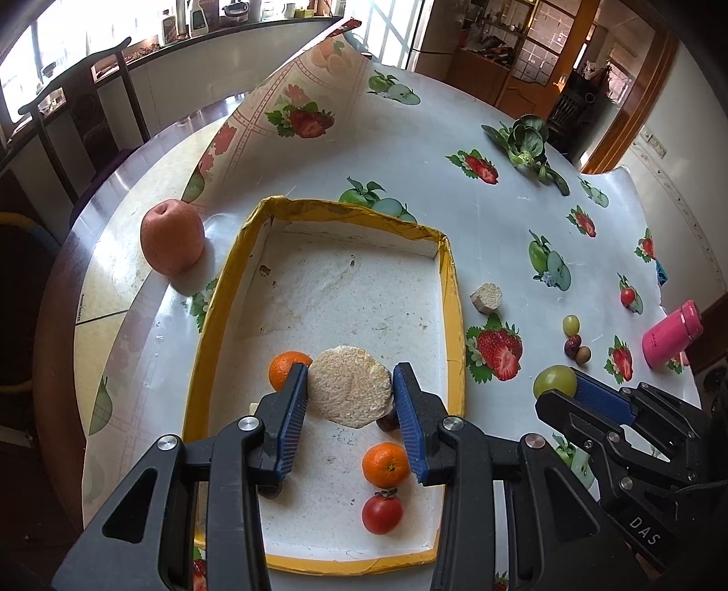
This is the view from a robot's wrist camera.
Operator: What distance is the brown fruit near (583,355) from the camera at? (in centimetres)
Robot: about 24.2 cm
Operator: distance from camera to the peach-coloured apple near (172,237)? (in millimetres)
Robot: about 212 mm
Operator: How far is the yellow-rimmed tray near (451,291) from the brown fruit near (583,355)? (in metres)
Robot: about 0.202 m
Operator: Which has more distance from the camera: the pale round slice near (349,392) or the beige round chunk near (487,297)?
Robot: the beige round chunk
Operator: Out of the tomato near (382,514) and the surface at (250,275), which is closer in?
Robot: the tomato near (382,514)
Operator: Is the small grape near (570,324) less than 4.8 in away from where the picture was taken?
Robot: no
